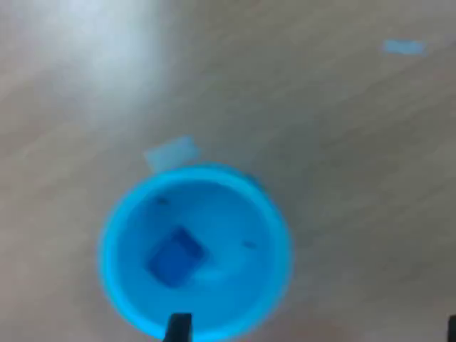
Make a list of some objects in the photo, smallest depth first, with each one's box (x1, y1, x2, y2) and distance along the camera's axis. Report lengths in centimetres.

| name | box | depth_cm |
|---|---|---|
| light blue tape piece | [383, 39, 425, 55] | 27.9 |
| light blue tape piece | [144, 136, 200, 173] | 29.8 |
| blue bowl | [99, 166, 292, 342] | 30.4 |

